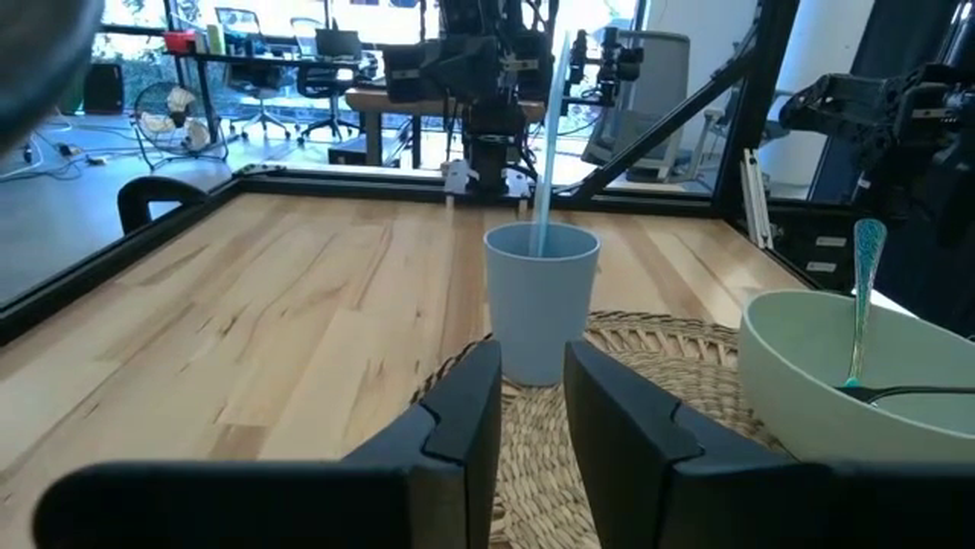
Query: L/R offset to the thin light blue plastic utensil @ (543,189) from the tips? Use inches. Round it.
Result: Right 1 inch.
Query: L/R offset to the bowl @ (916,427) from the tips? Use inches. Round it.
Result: Right 7 inches.
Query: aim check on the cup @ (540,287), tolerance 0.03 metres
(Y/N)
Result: N.
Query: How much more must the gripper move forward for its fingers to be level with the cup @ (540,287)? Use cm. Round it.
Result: ~21 centimetres.
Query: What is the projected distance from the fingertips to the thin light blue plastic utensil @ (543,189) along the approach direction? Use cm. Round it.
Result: ~27 centimetres.
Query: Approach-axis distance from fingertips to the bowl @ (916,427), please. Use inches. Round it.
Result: ~4 inches.
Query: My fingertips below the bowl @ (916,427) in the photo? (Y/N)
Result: N.
